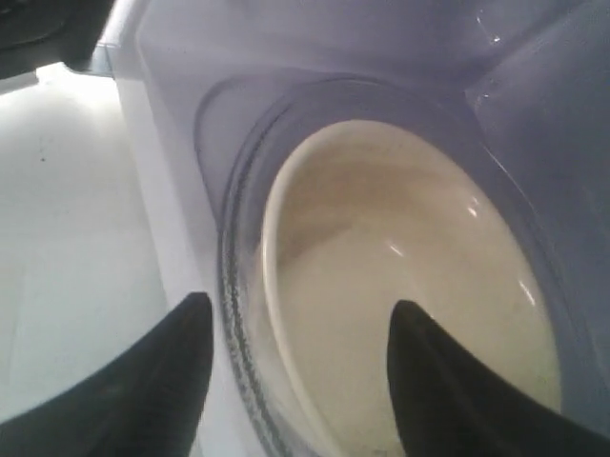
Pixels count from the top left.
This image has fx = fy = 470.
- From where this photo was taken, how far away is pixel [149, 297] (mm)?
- 197 mm
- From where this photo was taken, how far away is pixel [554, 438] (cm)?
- 6.5 cm
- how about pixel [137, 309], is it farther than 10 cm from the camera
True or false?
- True
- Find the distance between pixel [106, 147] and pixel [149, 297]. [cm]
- 7.4 cm
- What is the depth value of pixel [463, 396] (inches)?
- 3.0 in
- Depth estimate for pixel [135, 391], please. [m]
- 0.073 m
